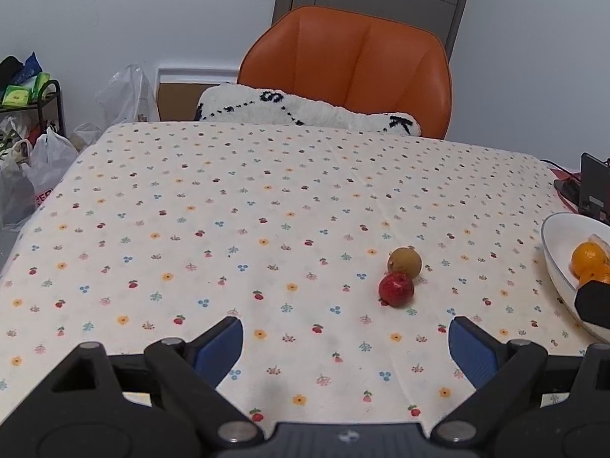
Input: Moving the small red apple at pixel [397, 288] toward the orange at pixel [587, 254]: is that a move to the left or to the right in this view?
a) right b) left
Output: a) right
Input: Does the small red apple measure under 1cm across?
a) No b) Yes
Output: a) No
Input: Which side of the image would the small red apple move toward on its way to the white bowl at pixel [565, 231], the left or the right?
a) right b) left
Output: a) right
